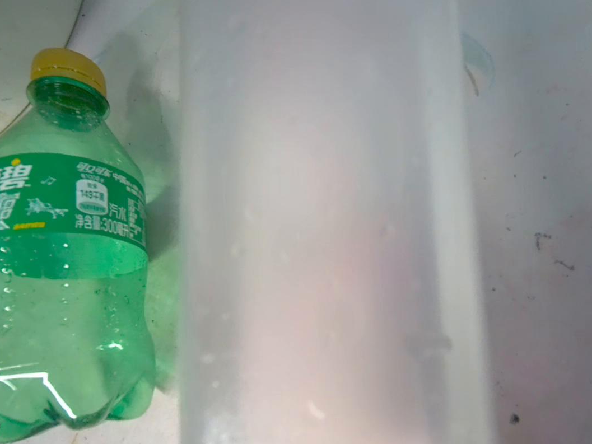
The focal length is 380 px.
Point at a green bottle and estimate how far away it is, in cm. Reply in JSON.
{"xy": [63, 353], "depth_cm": 13.7}
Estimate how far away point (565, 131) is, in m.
0.150
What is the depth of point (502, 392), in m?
0.141
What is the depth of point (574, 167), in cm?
14.7
